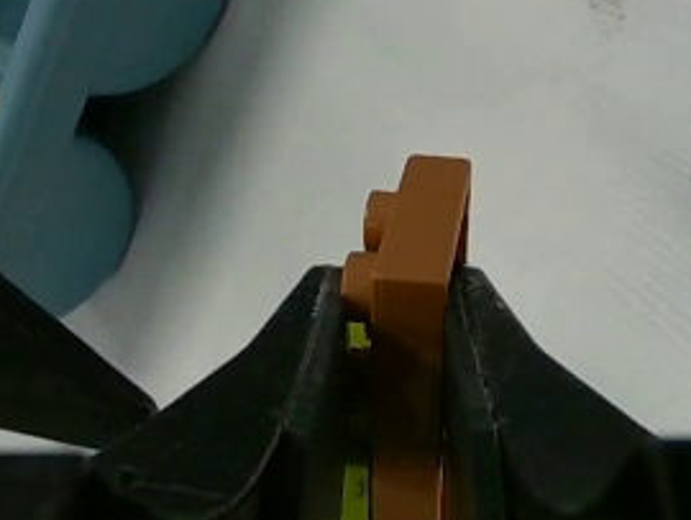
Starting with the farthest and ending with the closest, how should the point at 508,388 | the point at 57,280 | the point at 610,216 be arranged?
the point at 57,280, the point at 610,216, the point at 508,388

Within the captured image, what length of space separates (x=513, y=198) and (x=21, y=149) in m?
0.19

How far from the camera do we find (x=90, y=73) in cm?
40.2

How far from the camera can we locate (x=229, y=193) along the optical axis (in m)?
0.43

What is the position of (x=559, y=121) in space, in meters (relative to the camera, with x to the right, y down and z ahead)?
(0.066, -0.043, 0.306)

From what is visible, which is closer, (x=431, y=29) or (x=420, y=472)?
(x=420, y=472)

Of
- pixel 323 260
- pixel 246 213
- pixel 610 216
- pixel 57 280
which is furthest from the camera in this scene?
pixel 57 280

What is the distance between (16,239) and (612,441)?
0.37 meters

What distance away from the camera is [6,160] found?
388mm

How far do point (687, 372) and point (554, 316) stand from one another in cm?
4.6

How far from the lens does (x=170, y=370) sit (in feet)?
1.46

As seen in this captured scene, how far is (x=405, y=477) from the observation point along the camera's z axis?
14.2 centimetres

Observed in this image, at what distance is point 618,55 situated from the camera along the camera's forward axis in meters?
0.29

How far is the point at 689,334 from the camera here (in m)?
0.27

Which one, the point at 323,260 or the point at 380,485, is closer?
the point at 380,485

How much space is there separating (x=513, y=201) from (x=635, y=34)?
64mm

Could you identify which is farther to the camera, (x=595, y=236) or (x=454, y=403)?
(x=595, y=236)

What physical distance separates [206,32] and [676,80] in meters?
0.23

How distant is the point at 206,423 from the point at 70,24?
314 mm

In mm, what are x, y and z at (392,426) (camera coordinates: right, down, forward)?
(6, 22, 136)

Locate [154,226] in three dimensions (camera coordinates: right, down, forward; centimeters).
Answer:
(-8.7, -1.6, 46.7)

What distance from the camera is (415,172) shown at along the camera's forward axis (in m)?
0.14

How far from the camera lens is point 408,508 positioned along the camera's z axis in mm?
145
